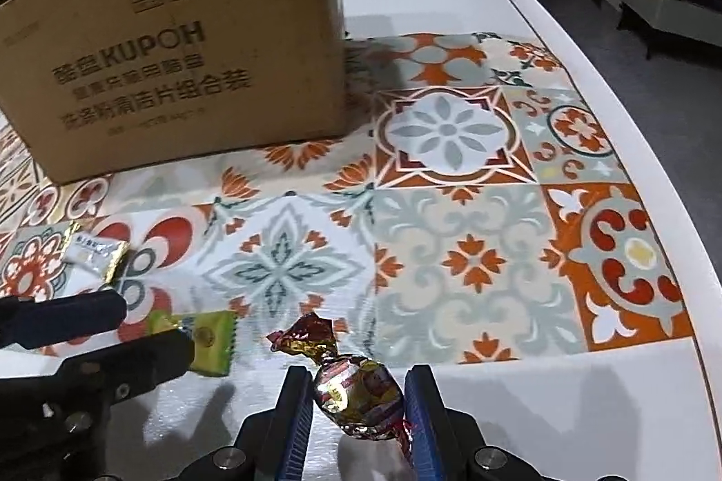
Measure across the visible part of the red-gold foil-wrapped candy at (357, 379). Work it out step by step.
Real size ≈ 2.1 cm
Edges: (321, 409), (378, 362)
Apparent size = √((378 - 321)² + (409 - 362)²) = 74 px
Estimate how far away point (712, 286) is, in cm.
16.4
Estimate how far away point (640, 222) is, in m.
0.20
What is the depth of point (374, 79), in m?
0.29
